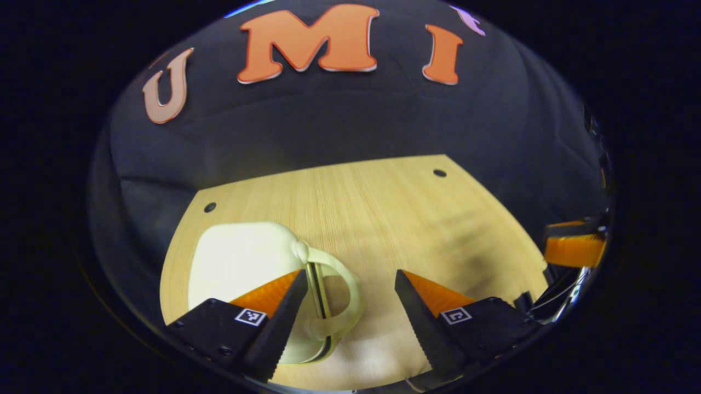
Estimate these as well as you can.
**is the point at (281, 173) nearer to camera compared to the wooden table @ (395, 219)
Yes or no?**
no

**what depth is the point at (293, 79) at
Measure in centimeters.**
31.4

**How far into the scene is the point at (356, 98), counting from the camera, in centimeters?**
38.1

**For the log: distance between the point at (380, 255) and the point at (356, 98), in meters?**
0.424

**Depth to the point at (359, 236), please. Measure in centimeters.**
35.4

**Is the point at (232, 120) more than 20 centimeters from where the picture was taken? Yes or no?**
yes

